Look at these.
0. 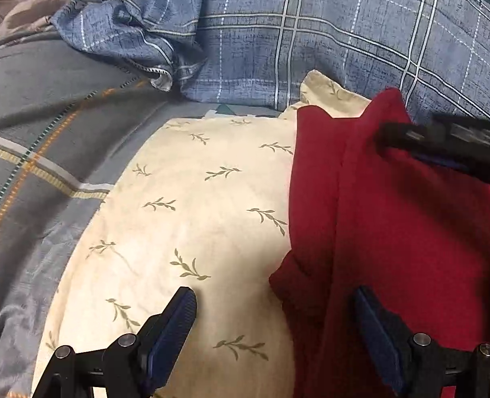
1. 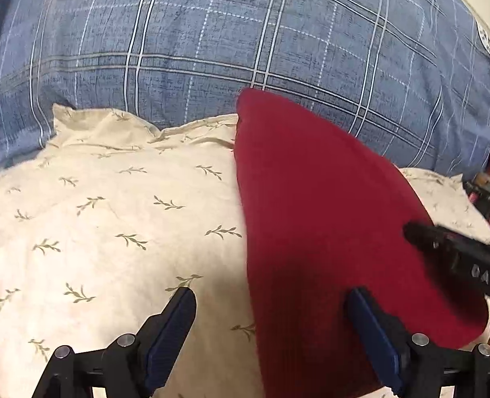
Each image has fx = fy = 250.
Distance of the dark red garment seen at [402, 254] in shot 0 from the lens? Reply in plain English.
About 10.8cm.

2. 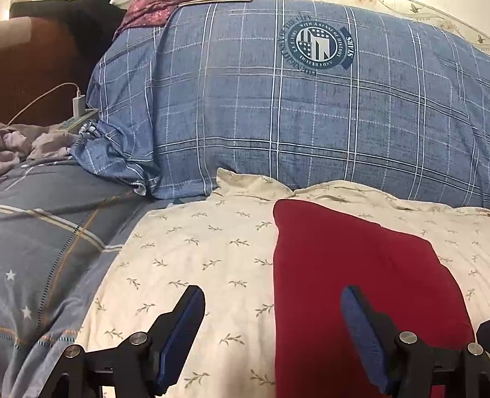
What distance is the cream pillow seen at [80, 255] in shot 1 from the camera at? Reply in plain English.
That's 14.5cm.

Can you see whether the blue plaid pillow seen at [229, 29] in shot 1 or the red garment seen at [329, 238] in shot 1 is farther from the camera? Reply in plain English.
That's the blue plaid pillow.

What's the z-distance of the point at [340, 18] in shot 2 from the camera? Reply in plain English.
The camera is 39.6cm from the point at [340, 18] in shot 2.

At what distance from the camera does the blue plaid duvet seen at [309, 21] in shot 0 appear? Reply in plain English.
Depth: 21.3cm.

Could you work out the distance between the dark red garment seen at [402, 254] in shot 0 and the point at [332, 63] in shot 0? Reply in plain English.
Roughly 21.7cm.

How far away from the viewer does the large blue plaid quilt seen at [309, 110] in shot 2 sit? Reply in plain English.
Roughly 44.7cm from the viewpoint.

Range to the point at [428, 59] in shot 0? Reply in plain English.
Approximately 19.0cm.

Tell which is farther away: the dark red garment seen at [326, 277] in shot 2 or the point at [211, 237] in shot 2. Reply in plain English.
That's the point at [211, 237] in shot 2.

